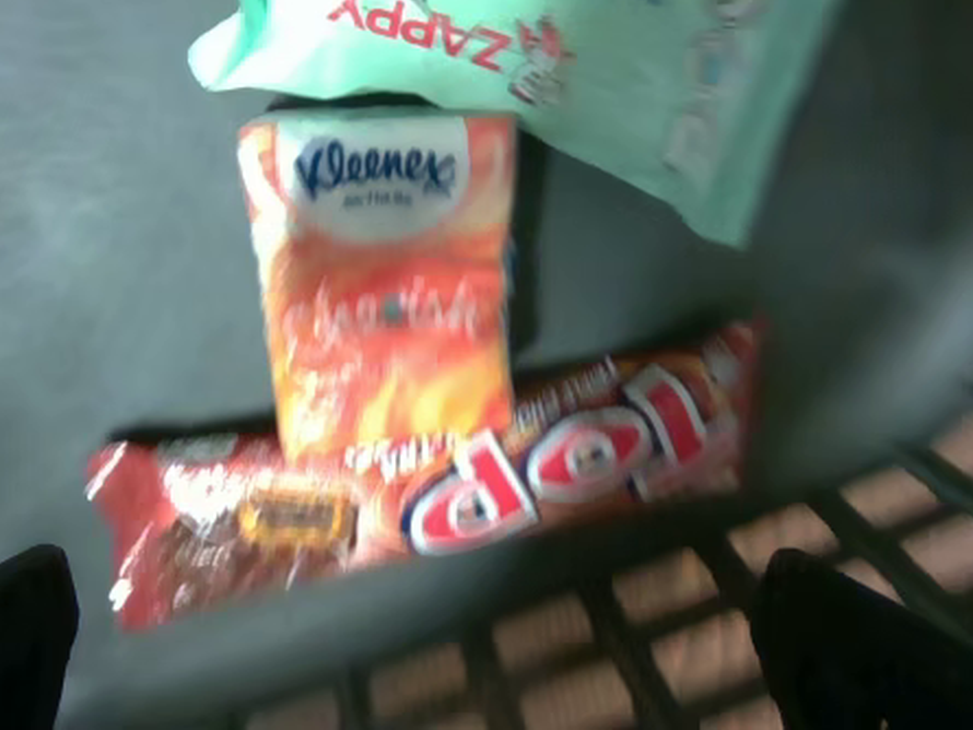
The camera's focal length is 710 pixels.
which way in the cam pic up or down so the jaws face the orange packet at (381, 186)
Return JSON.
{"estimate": "up"}
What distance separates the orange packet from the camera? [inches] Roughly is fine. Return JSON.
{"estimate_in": 5}
